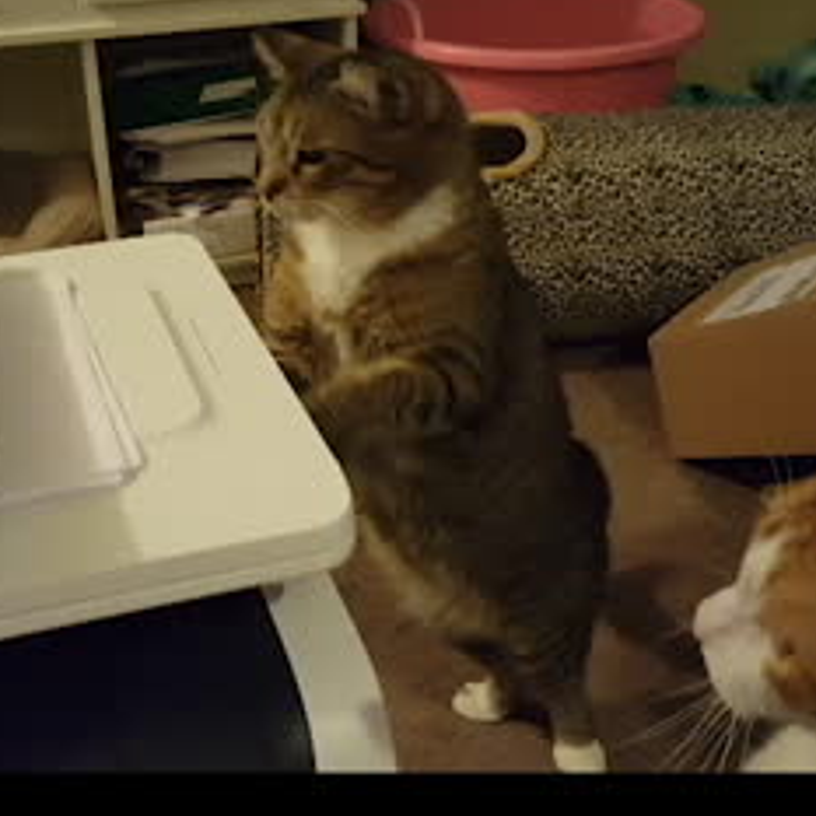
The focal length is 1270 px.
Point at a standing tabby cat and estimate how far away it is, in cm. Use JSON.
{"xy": [432, 376], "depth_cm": 87.5}
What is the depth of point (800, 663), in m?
0.628
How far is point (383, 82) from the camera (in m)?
0.851
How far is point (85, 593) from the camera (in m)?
0.598
